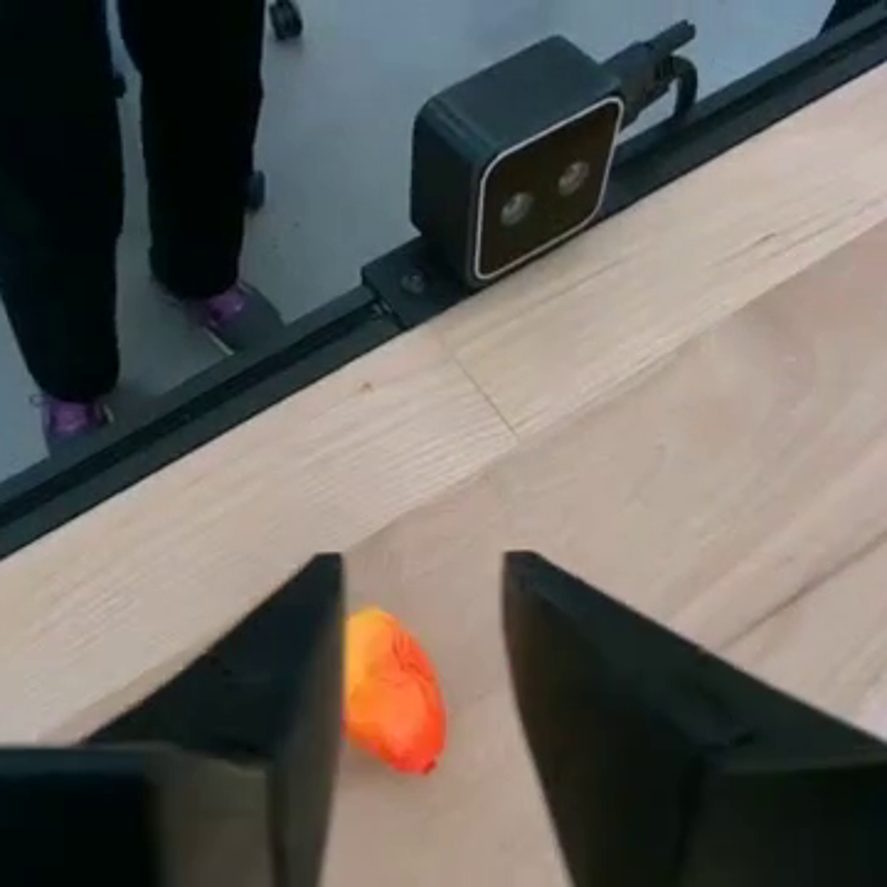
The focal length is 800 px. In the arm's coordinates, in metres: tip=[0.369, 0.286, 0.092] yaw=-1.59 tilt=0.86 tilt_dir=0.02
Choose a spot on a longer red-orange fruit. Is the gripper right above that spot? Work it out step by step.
Longer red-orange fruit: at (397, 725)
Going straight down, the gripper lands at: (407, 679)
Error right in the image ~ -0.003 m
Error up in the image ~ -0.009 m
Image right, in the arm's axes = (cos(yaw), sin(yaw)) = (cos(-1.59), sin(-1.59)) = (-0.019, -1.000)
Image up, in the arm's axes = (-sin(yaw), cos(yaw)) = (1.000, -0.019)
Move = error right * image right + error up * image up = -0.003 * (-0.019, -1.000) + (-0.009) * (1.000, -0.019) = (-0.009, 0.003) m
Target = tip + move = (0.369, 0.286) + (-0.009, 0.003) = (0.360, 0.289) m
Length of the move = sqrt((-0.009)**2 + 0.003**2) = 0.009 m
Lined up (within 0.02 m)? 0.009 < 0.02, so yes
